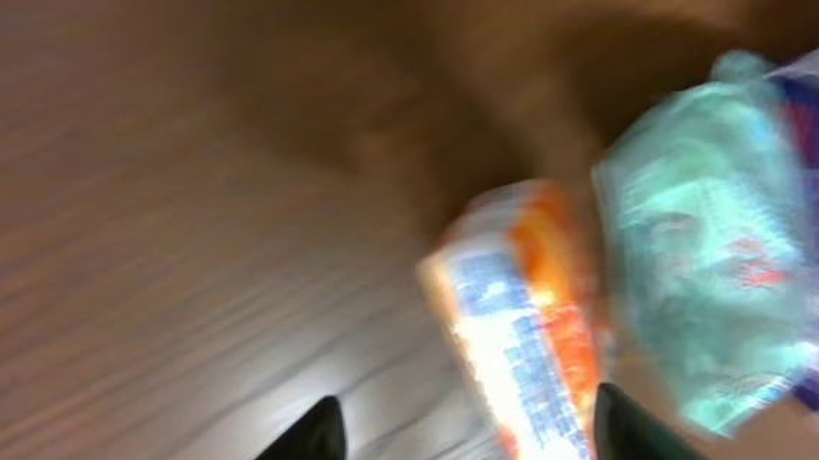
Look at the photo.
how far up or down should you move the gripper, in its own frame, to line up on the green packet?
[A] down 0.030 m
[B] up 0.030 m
[B]

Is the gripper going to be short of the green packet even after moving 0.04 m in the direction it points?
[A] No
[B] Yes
[B]

